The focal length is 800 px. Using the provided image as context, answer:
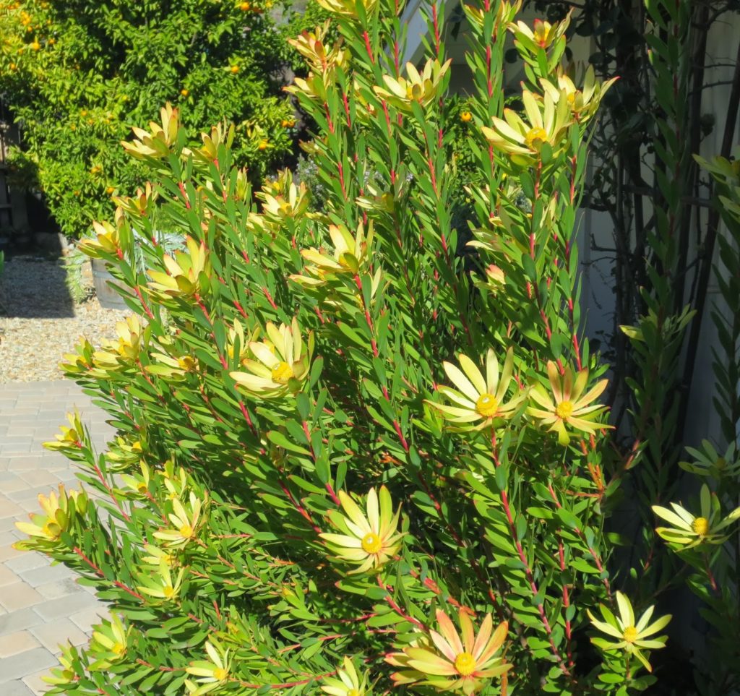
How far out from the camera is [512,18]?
1651 mm

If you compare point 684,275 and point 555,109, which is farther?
point 684,275

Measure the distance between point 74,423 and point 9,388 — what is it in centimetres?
616

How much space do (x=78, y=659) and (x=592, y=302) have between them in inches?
112

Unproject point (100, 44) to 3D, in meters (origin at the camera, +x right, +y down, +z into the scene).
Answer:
(-3.38, -3.80, 10.07)

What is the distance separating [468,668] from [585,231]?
3.12m

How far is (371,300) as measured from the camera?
1364 millimetres

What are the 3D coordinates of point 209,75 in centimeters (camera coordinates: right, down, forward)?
(-201, -342, 1009)

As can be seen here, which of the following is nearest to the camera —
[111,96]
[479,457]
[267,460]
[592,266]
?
[479,457]

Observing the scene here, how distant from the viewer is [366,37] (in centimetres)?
166

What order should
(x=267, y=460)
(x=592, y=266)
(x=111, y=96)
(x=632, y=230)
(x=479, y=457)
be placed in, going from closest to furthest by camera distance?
1. (x=479, y=457)
2. (x=267, y=460)
3. (x=632, y=230)
4. (x=592, y=266)
5. (x=111, y=96)

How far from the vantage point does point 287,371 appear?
3.96 ft

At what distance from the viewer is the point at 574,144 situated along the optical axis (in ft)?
4.16

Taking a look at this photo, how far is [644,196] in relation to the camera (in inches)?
119

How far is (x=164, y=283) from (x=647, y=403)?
0.86 metres

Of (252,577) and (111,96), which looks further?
(111,96)

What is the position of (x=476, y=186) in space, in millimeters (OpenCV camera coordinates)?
(212, -320, 1600)

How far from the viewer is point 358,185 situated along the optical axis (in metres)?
1.80

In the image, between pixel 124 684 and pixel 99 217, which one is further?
pixel 99 217

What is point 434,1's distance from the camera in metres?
1.66

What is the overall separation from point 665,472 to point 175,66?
992 cm

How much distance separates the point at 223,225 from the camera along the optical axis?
203 cm

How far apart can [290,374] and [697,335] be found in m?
1.41
